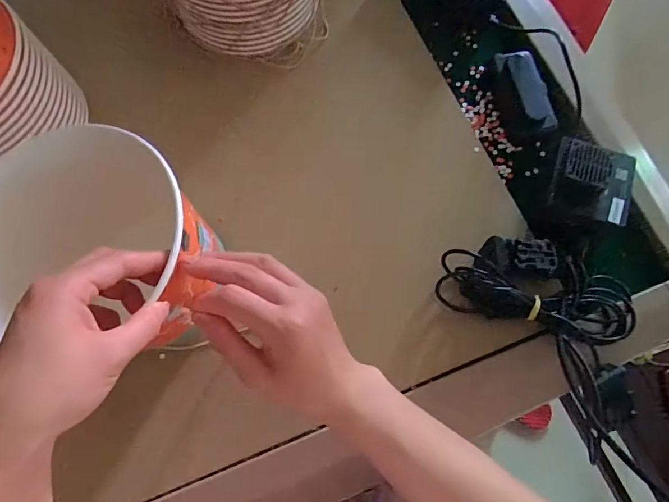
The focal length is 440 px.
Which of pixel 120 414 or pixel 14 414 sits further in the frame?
pixel 120 414

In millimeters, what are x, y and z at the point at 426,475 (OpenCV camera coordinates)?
(62, 151, 297)

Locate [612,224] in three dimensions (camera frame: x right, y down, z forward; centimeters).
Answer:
(25.5, -2.5, 40.6)

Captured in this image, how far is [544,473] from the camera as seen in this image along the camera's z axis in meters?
1.112

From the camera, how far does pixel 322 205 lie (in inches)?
18.44

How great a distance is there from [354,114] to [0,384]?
1.311 feet

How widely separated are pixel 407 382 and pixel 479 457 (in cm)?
8.5

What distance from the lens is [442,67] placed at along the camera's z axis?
50.4cm

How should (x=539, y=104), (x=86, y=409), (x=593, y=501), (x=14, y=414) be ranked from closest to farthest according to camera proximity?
(x=14, y=414) < (x=86, y=409) < (x=539, y=104) < (x=593, y=501)

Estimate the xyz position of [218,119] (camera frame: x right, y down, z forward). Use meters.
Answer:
(-0.127, -0.143, 0.483)

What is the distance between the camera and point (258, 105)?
48.8cm

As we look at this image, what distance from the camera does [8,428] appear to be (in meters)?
0.205

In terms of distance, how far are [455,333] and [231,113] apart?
1.079 feet

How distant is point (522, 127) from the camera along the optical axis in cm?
47.1

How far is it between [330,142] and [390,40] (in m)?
0.145

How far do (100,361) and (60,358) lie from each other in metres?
0.018

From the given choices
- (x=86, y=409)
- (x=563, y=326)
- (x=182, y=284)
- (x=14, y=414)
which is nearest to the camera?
(x=14, y=414)

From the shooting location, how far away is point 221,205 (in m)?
0.450

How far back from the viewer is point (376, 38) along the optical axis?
512 mm

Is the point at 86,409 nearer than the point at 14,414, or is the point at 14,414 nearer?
the point at 14,414

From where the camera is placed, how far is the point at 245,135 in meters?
0.479

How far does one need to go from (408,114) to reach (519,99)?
0.382 ft

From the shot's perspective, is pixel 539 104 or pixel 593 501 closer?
pixel 539 104
